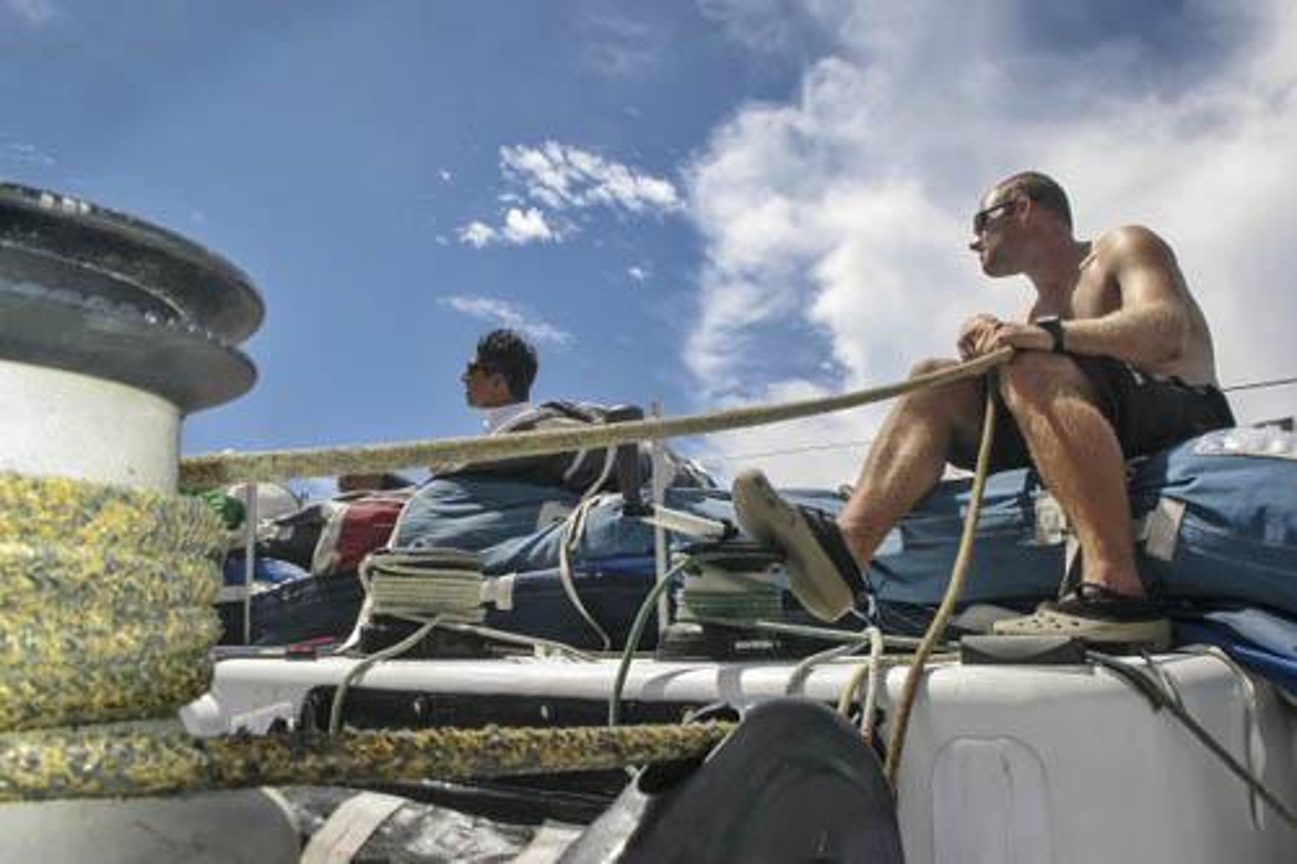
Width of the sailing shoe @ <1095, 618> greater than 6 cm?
Yes.

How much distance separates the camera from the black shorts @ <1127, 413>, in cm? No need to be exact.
Approximately 314 cm.

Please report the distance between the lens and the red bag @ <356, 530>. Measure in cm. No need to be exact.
Approximately 458 cm.

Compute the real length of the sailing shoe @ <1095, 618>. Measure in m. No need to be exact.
Approximately 0.29 m.

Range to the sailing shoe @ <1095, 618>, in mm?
Approximately 2757 mm.

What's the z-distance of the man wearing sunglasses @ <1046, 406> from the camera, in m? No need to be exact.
Approximately 3.00 m.

